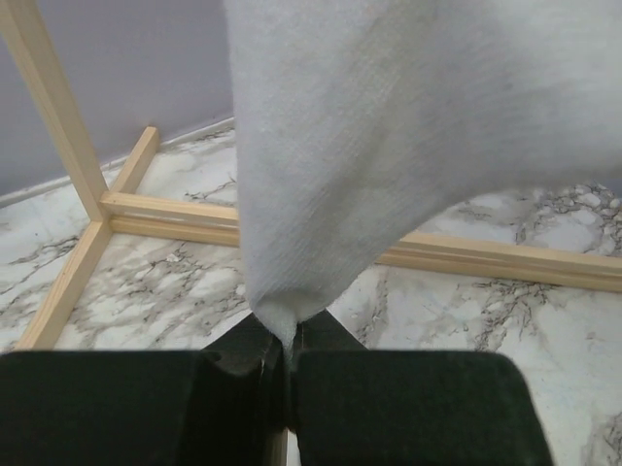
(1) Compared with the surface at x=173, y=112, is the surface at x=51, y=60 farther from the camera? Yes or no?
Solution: No
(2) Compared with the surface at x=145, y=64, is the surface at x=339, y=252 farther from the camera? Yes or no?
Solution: No
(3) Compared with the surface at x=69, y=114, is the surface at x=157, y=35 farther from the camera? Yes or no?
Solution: Yes
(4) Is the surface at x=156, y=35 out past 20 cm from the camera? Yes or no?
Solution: Yes
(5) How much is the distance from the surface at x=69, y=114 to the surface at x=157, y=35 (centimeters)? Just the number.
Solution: 16.3
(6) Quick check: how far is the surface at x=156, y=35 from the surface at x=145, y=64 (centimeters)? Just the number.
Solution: 3.1
